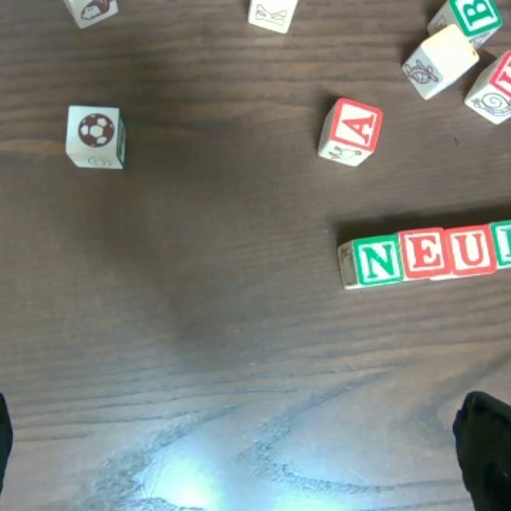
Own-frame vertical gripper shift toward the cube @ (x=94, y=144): Up
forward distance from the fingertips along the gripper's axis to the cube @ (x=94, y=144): 0.20 m
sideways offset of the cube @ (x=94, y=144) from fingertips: Left by 0.08 m
